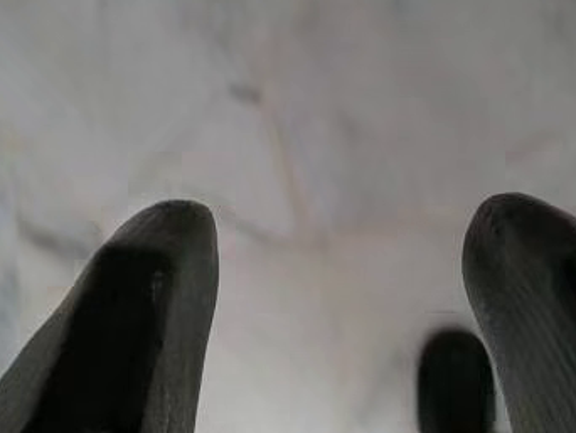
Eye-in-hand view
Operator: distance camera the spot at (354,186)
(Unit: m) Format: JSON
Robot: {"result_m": 0.690}
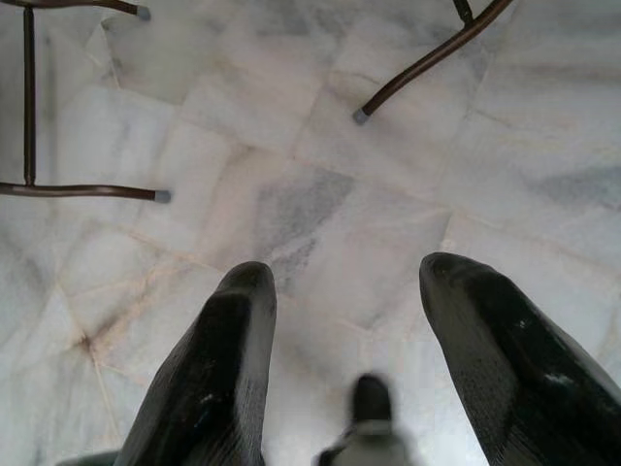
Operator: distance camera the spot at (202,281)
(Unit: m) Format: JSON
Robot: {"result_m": 0.757}
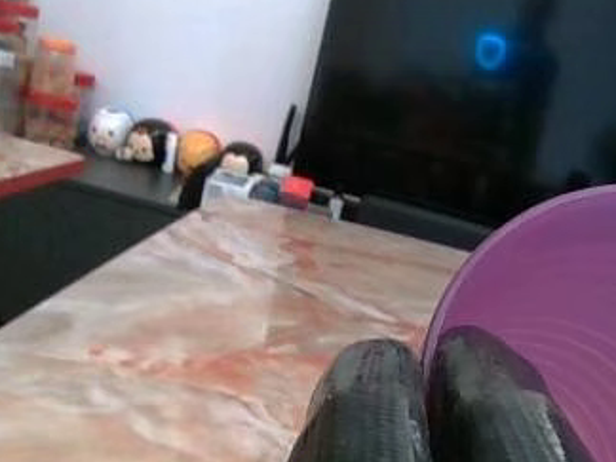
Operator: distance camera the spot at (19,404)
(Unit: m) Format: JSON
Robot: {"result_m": 0.418}
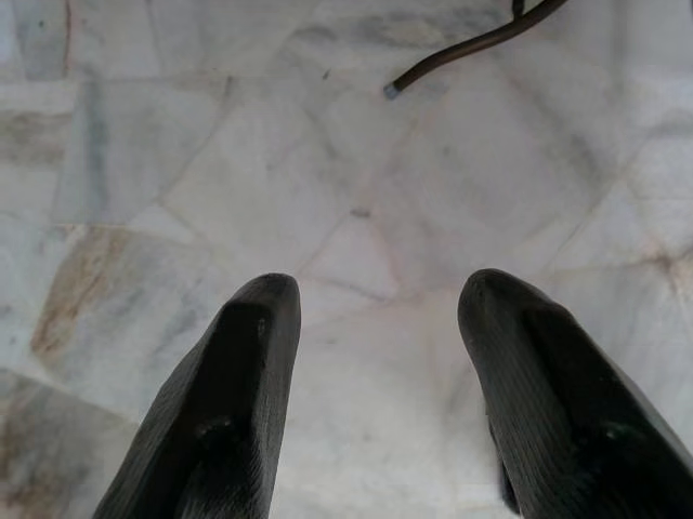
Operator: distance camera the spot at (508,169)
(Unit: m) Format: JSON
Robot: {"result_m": 0.757}
